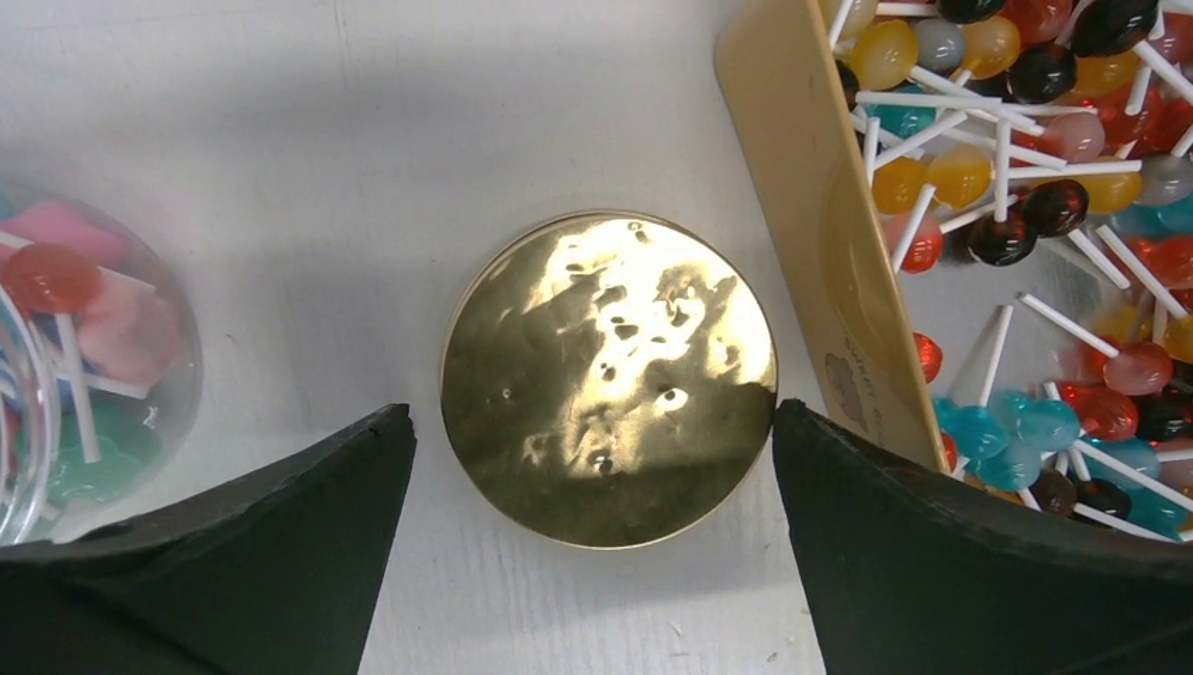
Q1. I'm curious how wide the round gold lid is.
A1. Probably around 8.1 cm.

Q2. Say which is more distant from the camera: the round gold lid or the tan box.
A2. The farther one is the round gold lid.

